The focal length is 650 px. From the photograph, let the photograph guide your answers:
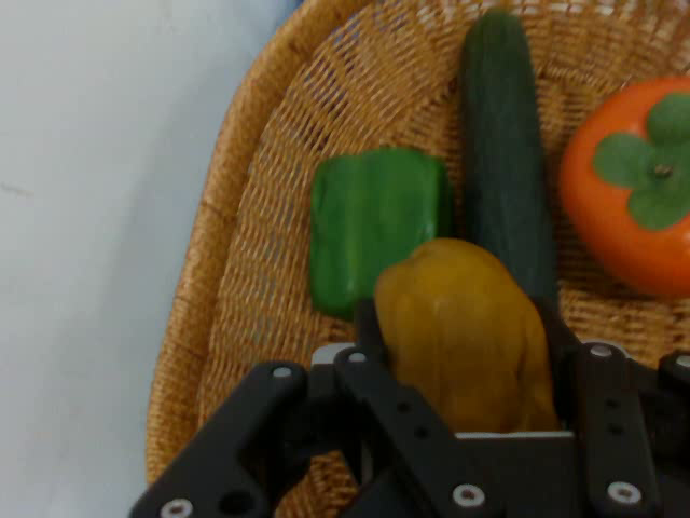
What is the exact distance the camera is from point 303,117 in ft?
1.12

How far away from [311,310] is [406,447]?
228 millimetres

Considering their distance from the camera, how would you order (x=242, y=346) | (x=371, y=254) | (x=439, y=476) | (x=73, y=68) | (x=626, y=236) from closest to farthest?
(x=439, y=476) → (x=626, y=236) → (x=371, y=254) → (x=242, y=346) → (x=73, y=68)

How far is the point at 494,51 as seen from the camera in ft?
1.05

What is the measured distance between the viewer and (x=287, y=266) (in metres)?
0.33

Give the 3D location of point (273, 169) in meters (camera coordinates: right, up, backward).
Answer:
(-0.037, 0.045, -0.333)

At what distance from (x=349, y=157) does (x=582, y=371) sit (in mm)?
183

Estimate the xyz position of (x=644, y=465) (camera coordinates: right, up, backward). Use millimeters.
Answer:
(45, -31, -100)

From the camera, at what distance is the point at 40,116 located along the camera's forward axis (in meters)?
0.34

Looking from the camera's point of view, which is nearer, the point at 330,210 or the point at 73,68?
the point at 330,210

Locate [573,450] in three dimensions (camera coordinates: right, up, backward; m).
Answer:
(0.039, -0.033, -0.114)

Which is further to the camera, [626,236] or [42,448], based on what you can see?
[42,448]

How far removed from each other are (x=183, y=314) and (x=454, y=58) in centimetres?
19.6

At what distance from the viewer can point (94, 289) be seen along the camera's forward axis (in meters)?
0.36

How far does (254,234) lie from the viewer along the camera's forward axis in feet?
1.06

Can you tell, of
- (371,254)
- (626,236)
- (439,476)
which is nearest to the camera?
(439,476)

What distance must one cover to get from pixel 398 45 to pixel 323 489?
0.756 feet

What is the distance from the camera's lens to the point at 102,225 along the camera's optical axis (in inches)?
14.56

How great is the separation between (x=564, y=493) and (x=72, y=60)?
339 mm

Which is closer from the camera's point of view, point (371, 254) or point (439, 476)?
point (439, 476)

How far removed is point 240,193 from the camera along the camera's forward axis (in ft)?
1.05

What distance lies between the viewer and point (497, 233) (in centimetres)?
27.9

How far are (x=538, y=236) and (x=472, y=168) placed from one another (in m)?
0.05
